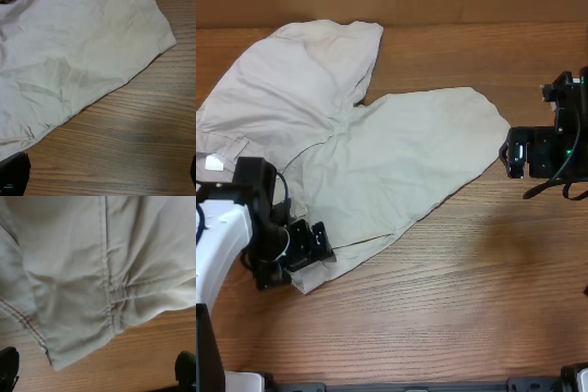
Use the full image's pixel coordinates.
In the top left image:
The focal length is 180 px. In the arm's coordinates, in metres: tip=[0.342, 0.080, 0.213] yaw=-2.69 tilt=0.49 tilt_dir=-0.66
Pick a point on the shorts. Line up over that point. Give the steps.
Shorts: pixel (47, 71)
Spot straight below the gripper: (139, 118)
Gap right in the image ≈ -0.187 m
Gap up in the image ≈ 0.089 m
Image right, in the arm's axes = (cos(yaw), sin(yaw)) = (cos(-2.69), sin(-2.69)) = (-0.900, -0.436)
Image up, in the arm's axes = (-sin(yaw), cos(yaw)) = (0.436, -0.900)
Move = gap right × image right + gap up × image up = -0.187 × (-0.900, -0.436) + 0.089 × (0.436, -0.900) = (0.207, 0.001) m
Target = tip + move = (0.342, 0.080) + (0.207, 0.001) = (0.549, 0.081) m
Distance to move = √(0.207² + 0.001²) = 0.207 m
Lined up before the move (within 0.02 m)? 0.207 ≥ 0.02, so no
